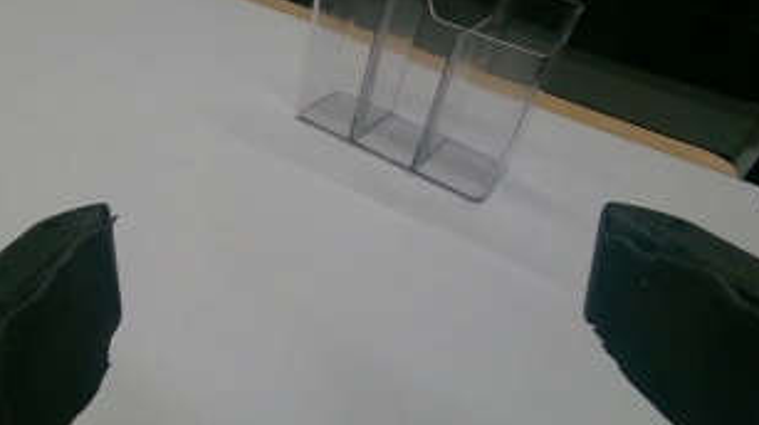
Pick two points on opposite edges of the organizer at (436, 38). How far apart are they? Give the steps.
Real size ≈ 12.4 cm
Edges: (315, 4), (529, 103)
Size in the image = √((529 − 315)² + (103 − 4)²) = 236 px
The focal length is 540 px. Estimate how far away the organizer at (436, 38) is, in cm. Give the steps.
Depth = focal length × real size ÷ size in the image = 540 × 12.4 ÷ 236 = 28.4 cm
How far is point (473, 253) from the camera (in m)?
0.260
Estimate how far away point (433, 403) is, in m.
0.188
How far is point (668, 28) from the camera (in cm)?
150.9
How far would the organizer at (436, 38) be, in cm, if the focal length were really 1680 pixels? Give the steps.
Depth = focal length × real size ÷ size in the image = 1680 × 12.4 ÷ 236 = 88.3 cm
